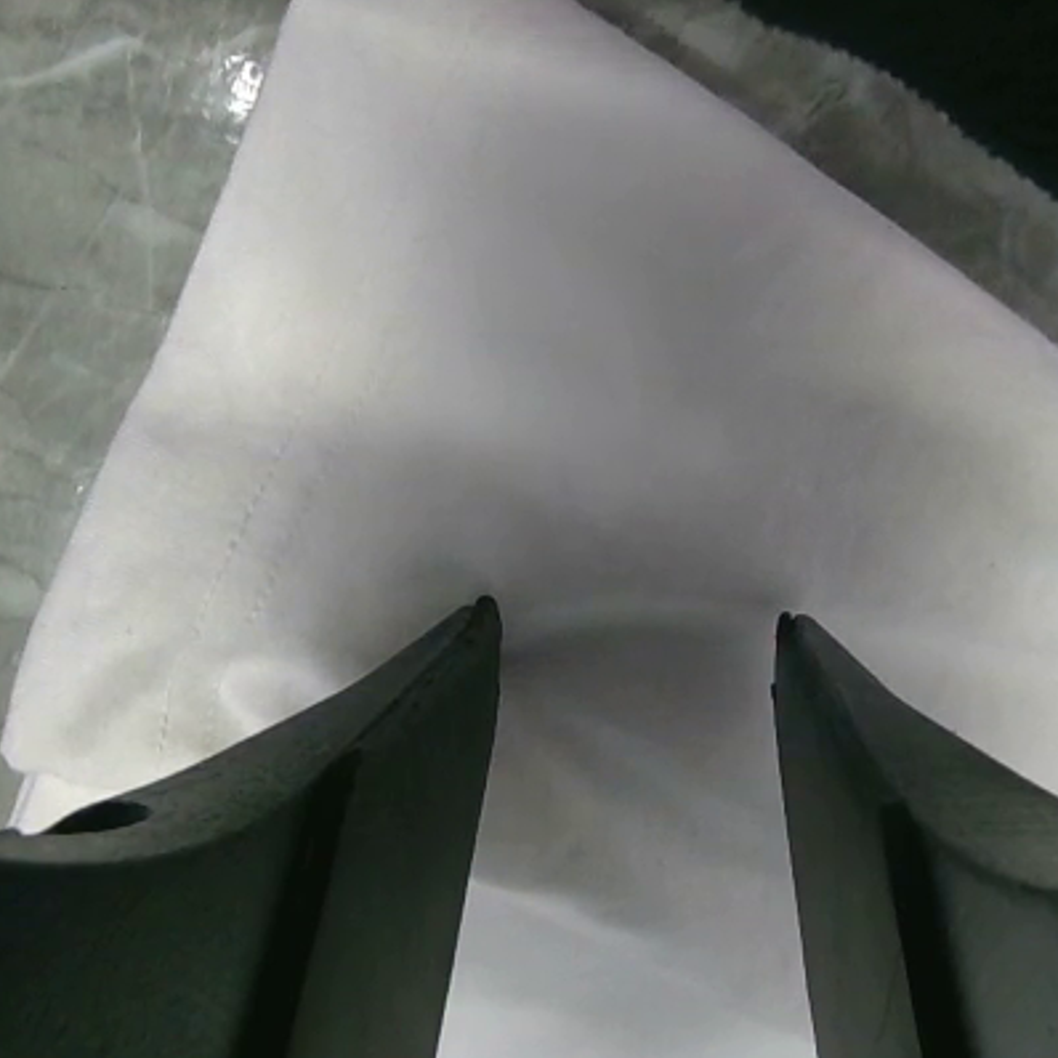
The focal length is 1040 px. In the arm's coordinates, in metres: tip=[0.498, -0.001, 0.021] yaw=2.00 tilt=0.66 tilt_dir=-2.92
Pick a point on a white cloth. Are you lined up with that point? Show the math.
White cloth: pixel (532, 336)
Going straight down, the gripper lands at: (628, 620)
Offset right in the picture ~ -0.014 m
Offset up in the picture ~ 0.042 m
Picture right, in the arm's axes = (cos(yaw), sin(yaw)) = (cos(2.00), sin(2.00)) = (-0.416, 0.909)
Picture up, in the arm's axes = (-sin(yaw), cos(yaw)) = (-0.909, -0.416)
Move = offset right * picture right + offset up * picture up = -0.014 * (-0.416, 0.909) + 0.042 * (-0.909, -0.416) = (-0.032, -0.030) m
New position = tip + move = (0.498, -0.001) + (-0.032, -0.030) = (0.466, -0.031) m
Length of the move = sqrt((-0.032)**2 + (-0.030)**2) = 0.044 m
Lined up (within 0.02 m)? 0.044 >= 0.02, so no
